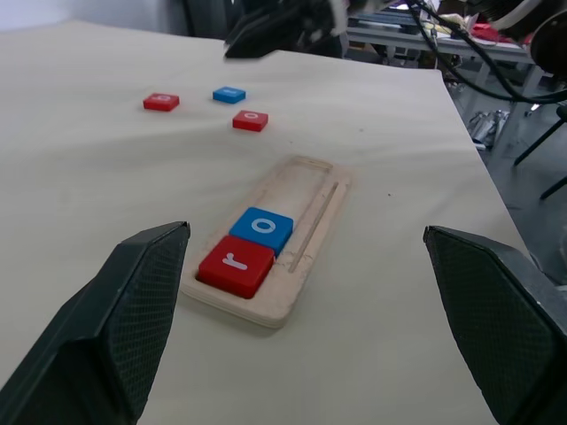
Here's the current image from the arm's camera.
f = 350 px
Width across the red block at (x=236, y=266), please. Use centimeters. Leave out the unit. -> 2.9
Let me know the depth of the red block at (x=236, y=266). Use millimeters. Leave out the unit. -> 162
